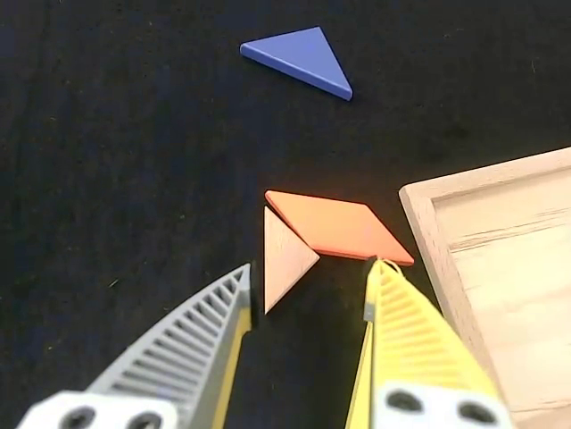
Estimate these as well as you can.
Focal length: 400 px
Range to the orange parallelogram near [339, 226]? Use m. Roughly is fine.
0.19

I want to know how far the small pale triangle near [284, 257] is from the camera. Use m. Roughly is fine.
0.18

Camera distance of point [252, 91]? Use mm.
217

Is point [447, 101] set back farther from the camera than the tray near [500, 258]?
yes

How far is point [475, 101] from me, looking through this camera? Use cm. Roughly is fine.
23

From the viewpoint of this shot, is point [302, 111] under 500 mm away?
yes

